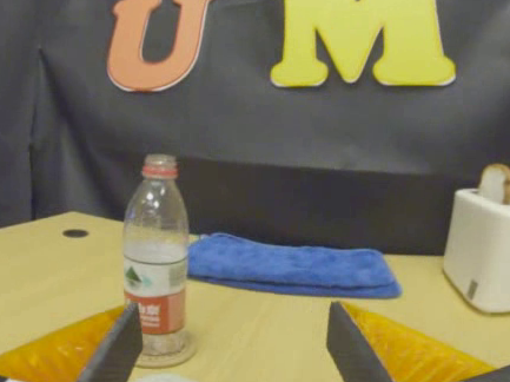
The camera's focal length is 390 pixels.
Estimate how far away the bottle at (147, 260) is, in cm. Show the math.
True span ≈ 5.8 cm
Opposite edges: (124, 261), (187, 259)
Span in pixels = √((187 − 124)² + (261 − 259)²) = 63 px
Distance = focal length × true span / span in pixels = 390 × 5.8 / 63 = 35.9 cm
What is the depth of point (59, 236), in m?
0.784
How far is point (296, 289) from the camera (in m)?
0.553
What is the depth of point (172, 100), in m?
0.867
